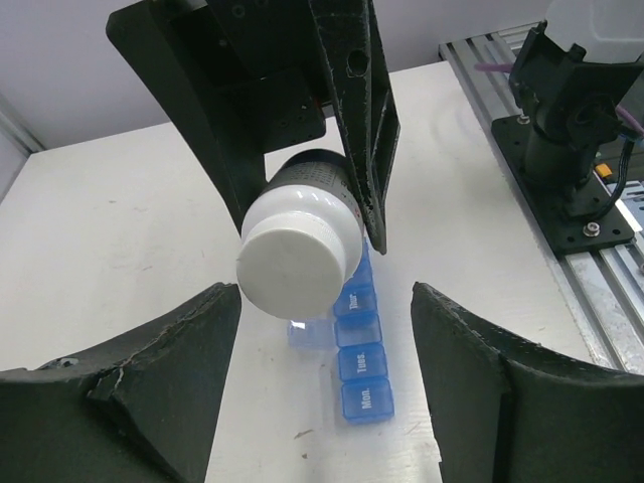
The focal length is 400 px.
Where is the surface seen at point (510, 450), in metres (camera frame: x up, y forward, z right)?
(-0.036, 0.068, 0.033)

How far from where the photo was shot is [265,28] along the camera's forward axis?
163 mm

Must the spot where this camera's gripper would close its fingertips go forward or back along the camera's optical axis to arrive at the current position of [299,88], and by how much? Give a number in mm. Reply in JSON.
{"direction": "forward", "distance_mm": 41}

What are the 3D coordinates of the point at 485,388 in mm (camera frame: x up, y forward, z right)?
(-29, 78, 33)

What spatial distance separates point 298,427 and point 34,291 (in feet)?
1.226

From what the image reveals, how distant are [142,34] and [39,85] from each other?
0.638m

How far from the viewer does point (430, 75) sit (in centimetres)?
56.4

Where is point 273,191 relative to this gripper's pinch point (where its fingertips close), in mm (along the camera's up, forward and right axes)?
(39, 5, -19)

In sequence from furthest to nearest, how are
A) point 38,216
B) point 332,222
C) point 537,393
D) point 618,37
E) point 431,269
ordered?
1. point 38,216
2. point 431,269
3. point 618,37
4. point 332,222
5. point 537,393

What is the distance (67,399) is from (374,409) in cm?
27.2

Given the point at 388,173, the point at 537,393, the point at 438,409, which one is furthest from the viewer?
the point at 388,173

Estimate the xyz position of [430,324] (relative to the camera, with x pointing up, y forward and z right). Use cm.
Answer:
(-2.4, 12.1, 3.3)

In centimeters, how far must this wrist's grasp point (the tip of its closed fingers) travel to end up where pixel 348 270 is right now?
1.4

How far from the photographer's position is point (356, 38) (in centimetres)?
14.7

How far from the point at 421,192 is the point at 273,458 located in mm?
300

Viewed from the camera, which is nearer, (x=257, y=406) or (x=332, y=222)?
(x=332, y=222)

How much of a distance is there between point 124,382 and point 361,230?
0.362ft

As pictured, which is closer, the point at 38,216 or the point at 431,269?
the point at 431,269

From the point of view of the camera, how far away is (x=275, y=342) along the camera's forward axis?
0.366 metres

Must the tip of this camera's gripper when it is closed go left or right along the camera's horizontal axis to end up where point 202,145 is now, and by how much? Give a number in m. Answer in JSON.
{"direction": "left", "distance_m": 0.053}

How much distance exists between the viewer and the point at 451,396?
10.0cm

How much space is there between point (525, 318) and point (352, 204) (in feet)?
0.809

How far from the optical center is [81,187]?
1.896 ft

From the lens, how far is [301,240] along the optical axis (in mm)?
136

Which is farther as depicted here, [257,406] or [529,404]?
[257,406]

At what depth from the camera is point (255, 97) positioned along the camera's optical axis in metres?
0.192

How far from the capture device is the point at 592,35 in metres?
0.277
